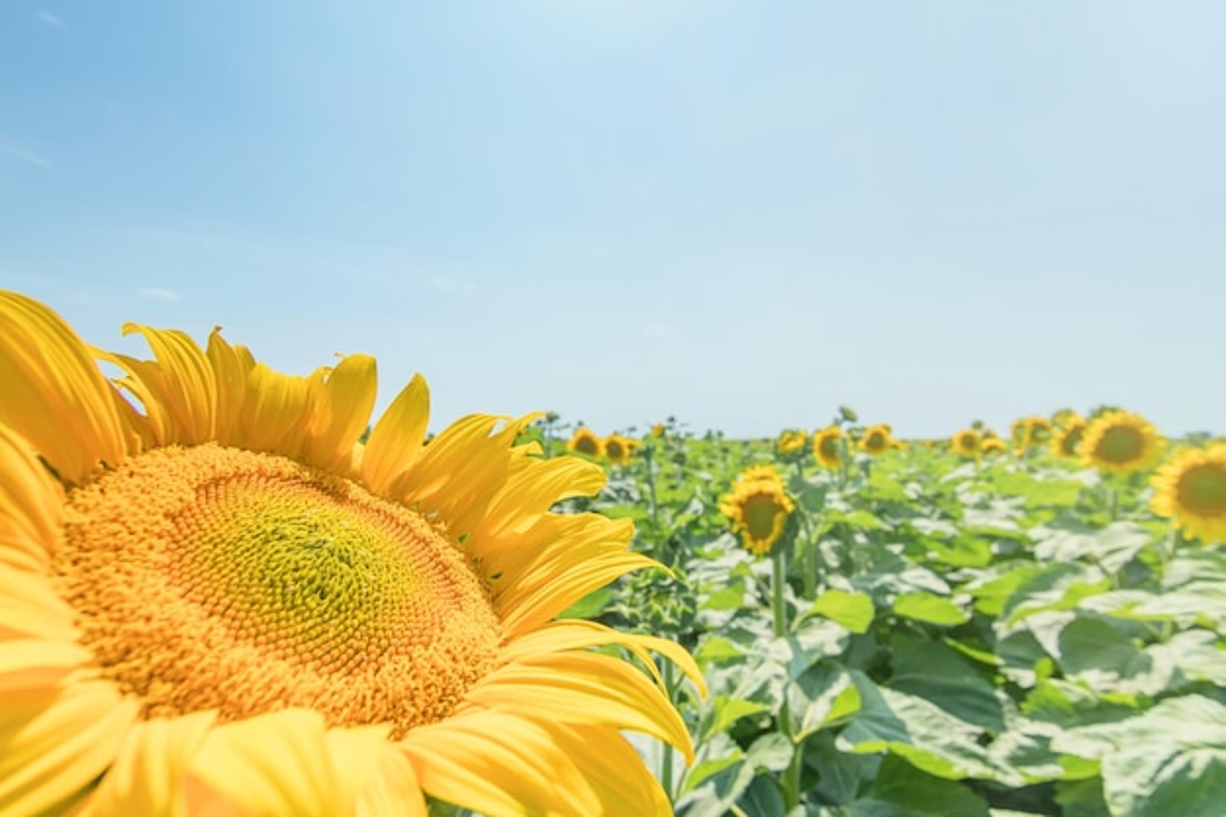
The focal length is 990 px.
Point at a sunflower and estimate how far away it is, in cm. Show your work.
Pixel: (758, 508)
Endpoints: (756, 467), (758, 555)
Apparent span = sqrt((758 - 756)^2 + (555 - 467)^2) = 88 px
True span: about 17.1 cm
Distance from the camera = focal length * true span / apparent span = 990 * 17.1 / 88 = 192.4 cm
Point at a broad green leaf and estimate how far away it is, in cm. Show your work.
Pixel: (915, 733)
Endpoints: (860, 710), (1011, 774)
Apparent span = sqrt((1011 - 860)^2 + (774 - 710)^2) = 164 px
True span: about 24.2 cm
Distance from the camera = focal length * true span / apparent span = 990 * 24.2 / 164 = 146.1 cm
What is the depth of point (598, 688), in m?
0.618
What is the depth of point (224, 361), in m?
0.702
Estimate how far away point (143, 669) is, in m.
0.569
